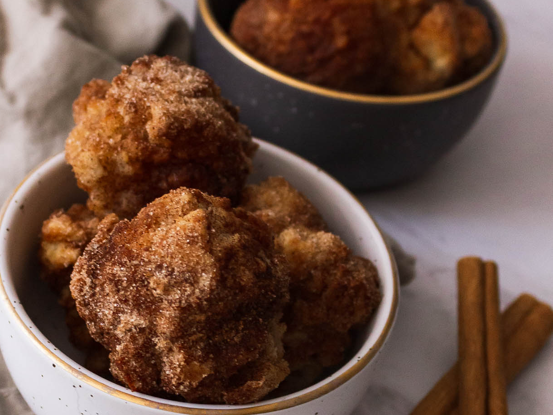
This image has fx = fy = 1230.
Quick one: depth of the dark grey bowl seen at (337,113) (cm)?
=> 42.4cm.
